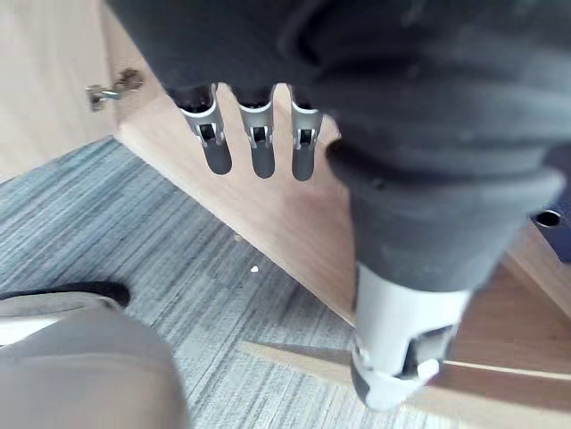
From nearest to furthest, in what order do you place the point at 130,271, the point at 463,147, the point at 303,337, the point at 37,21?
1. the point at 463,147
2. the point at 37,21
3. the point at 130,271
4. the point at 303,337

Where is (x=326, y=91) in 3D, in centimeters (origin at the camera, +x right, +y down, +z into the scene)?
(0.6, -2.5, 5.1)

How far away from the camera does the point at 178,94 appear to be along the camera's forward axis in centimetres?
10.3

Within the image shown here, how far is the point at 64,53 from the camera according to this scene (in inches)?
13.39

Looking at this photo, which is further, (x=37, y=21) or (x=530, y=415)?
(x=37, y=21)

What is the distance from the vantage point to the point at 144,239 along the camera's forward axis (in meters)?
0.563

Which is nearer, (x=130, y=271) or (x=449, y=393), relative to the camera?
(x=449, y=393)

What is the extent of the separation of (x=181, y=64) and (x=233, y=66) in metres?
0.015

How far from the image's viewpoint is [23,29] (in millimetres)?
283

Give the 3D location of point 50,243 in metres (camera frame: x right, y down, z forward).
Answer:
(-0.442, 0.039, 0.492)

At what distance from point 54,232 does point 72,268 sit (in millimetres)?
74

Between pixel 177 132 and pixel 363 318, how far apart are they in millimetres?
628

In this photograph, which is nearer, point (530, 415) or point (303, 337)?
point (530, 415)

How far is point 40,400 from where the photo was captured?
15.7cm

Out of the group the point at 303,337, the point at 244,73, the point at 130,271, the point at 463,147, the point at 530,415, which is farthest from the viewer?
the point at 303,337

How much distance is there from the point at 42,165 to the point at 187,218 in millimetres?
279

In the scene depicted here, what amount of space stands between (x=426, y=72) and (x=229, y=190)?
0.600 m

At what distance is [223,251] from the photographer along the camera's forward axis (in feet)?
2.069

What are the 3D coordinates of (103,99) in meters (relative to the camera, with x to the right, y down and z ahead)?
(-0.317, -0.203, 0.451)

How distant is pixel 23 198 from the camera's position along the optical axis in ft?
1.611

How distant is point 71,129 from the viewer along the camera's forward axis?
1.492ft

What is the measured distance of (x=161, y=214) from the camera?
0.592m

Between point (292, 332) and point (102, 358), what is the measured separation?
0.498 m
